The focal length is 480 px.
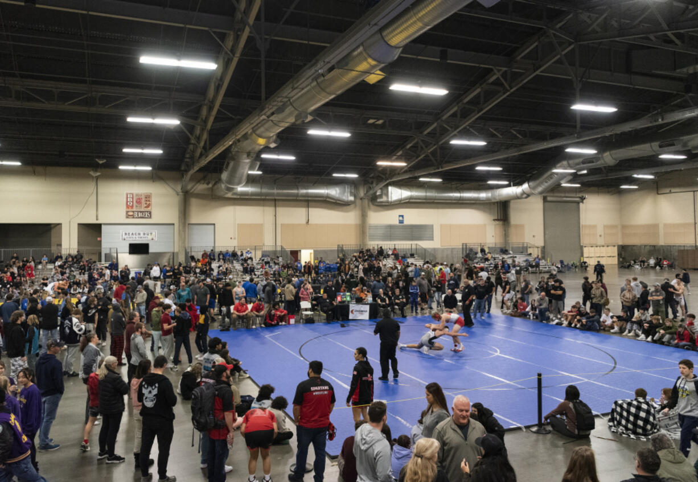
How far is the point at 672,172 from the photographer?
4288 centimetres

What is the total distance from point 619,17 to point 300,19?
31.6 feet

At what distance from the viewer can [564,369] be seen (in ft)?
37.3

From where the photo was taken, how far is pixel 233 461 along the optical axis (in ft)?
22.0

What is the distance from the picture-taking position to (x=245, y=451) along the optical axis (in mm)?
7043

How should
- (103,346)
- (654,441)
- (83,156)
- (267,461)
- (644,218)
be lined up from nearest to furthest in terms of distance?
(654,441) < (267,461) < (103,346) < (83,156) < (644,218)

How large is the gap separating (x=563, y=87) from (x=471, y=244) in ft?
73.9

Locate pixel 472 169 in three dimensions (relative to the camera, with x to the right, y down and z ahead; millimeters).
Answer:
(9016, -5223, 34875)

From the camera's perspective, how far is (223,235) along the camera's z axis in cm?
3444

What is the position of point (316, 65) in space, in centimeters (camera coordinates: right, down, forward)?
(-78, -417, 1135)

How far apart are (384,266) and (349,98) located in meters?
13.9

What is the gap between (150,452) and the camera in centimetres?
629

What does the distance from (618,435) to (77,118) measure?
77.3ft

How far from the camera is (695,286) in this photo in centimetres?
2772

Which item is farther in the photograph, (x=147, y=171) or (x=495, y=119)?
(x=147, y=171)

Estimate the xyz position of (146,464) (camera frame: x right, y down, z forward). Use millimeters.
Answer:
(-2558, 2821, 6055)

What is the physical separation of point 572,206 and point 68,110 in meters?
41.5

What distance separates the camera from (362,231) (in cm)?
3775

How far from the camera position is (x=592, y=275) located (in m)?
39.3

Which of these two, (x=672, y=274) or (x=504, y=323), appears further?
(x=672, y=274)

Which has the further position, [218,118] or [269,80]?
[218,118]

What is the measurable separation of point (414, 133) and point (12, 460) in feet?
73.5

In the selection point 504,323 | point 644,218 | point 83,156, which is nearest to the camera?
point 504,323
